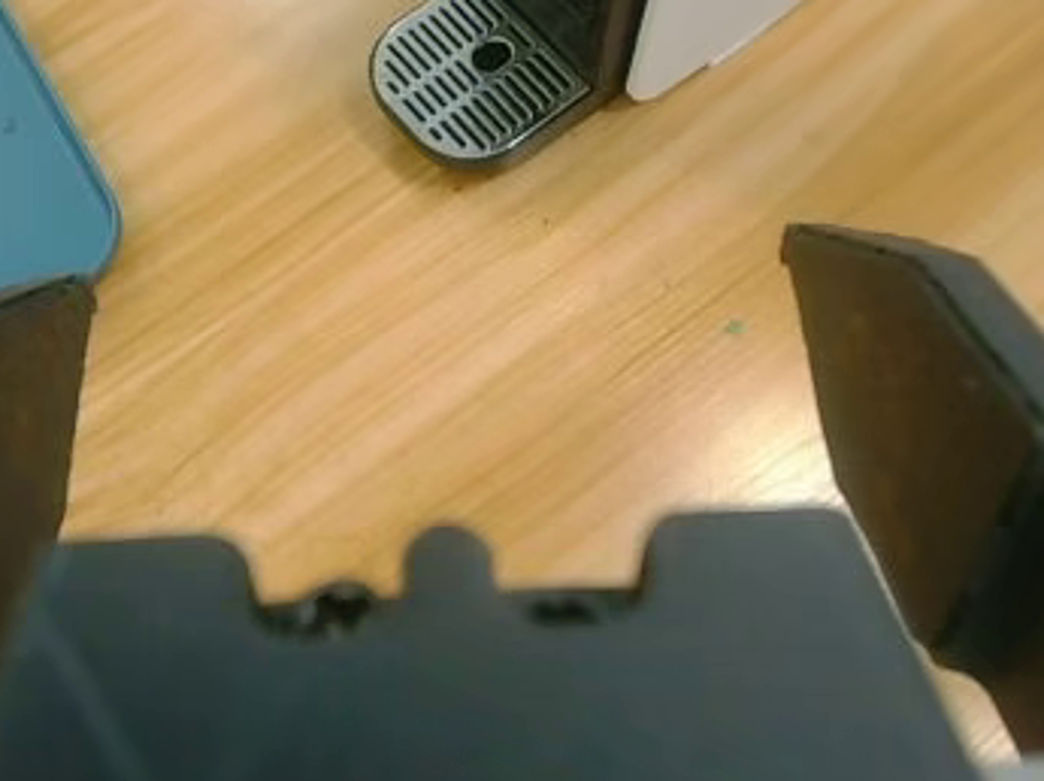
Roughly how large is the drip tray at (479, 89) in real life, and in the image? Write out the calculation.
Physical span ≈ 7.4 cm
Edge pixels: (416, 140), (529, 27)
Span in pixels = √((529 - 416)² + (140 - 27)²) = 160 px
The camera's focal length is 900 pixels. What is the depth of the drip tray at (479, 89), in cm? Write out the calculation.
Distance = focal length · physical span / span in pixels = 900 · 7.4 / 160 = 41.6 cm
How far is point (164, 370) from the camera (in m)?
0.38
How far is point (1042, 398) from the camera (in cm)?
7.5
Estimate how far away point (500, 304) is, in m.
0.39
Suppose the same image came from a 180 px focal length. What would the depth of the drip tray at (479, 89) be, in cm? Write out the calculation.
Distance = focal length · physical span / span in pixels = 180 · 7.4 / 160 = 8.3 cm
